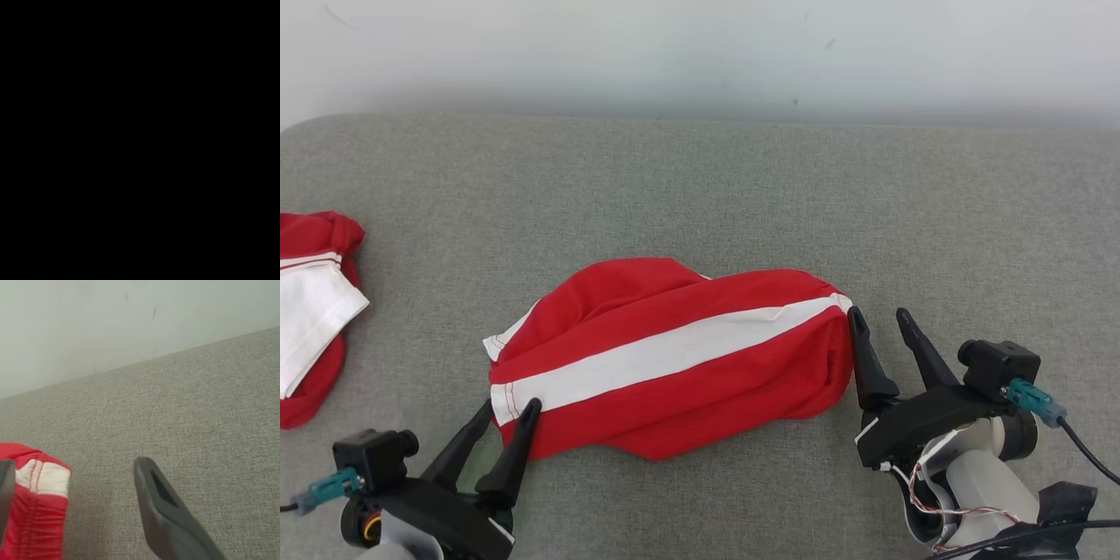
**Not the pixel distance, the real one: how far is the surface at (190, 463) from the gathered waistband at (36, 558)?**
The estimated distance from the gathered waistband at (36, 558) to the surface at (190, 463) is 111 mm.

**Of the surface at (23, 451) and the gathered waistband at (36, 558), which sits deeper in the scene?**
Of the pair the surface at (23, 451) and the gathered waistband at (36, 558), the one farther out is the surface at (23, 451).

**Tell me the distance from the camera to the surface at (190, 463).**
Looking through the camera, the surface at (190, 463) is about 185 mm away.

